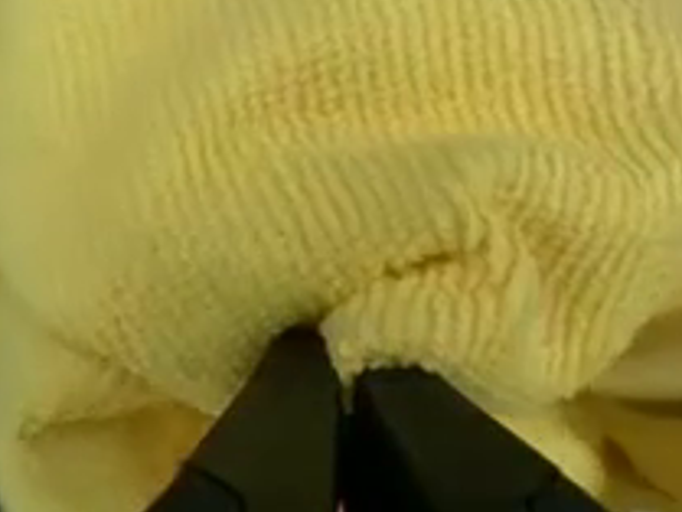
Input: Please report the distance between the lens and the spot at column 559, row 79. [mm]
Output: Around 116 millimetres
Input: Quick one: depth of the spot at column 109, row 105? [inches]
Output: Around 4.6 inches
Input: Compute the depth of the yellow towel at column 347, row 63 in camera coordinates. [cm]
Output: Around 11.3 centimetres
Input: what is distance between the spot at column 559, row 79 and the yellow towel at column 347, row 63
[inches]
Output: Around 0.9 inches
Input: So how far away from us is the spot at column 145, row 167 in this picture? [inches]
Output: Around 4.4 inches
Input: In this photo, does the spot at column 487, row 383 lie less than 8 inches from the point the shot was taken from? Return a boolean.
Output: True
